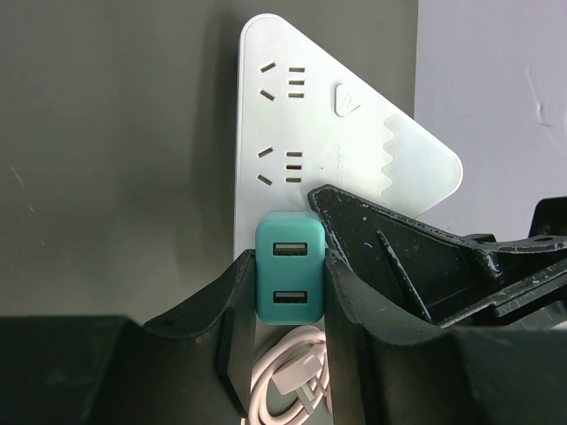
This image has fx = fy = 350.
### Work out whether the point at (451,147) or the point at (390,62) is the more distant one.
The point at (451,147).

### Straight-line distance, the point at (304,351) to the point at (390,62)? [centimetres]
Approx. 26.9 cm.

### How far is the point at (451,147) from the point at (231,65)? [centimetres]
Approx. 31.9 cm.

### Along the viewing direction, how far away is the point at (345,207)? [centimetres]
Approx. 16.3 cm.

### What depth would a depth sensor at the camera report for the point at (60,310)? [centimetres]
Approx. 14.5 cm.

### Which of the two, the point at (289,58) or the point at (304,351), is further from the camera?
The point at (304,351).

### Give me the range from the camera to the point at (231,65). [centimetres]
Approx. 19.0 cm.

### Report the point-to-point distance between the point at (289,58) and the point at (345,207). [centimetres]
Approx. 7.5 cm.

